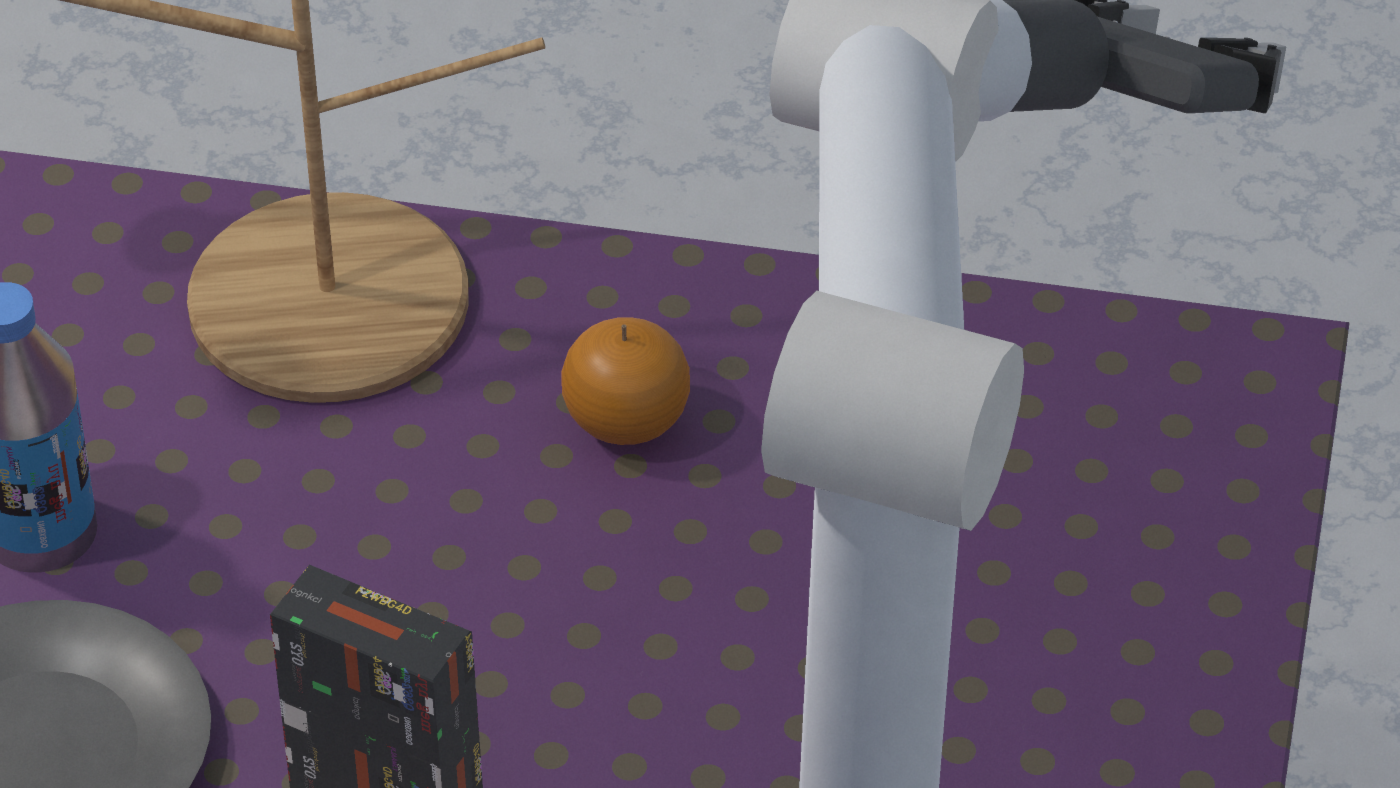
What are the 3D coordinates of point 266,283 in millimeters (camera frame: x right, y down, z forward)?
(-236, -60, 2650)

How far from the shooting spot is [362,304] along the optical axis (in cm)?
263.8

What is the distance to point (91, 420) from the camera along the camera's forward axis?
2.601 m

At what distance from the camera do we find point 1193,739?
2441mm

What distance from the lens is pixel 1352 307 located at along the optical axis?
353.7cm

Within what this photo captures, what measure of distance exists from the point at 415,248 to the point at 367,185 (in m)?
0.977

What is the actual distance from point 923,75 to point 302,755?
0.457 meters

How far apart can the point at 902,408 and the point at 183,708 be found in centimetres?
63.7

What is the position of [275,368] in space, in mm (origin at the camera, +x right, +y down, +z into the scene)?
(-228, -14, 2606)

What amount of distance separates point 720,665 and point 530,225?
337 mm

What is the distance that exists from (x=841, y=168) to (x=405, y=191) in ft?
5.071

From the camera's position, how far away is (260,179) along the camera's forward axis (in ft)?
11.951

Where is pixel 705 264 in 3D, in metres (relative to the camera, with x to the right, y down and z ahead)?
(0.003, -0.071, 2.676)

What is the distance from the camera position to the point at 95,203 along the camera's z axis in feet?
8.907

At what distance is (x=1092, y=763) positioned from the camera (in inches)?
95.71

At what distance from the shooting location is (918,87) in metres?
2.174

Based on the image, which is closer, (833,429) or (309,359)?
(833,429)

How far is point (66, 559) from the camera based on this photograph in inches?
99.47

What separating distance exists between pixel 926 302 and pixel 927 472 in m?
0.094

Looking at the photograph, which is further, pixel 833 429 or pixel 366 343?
pixel 366 343
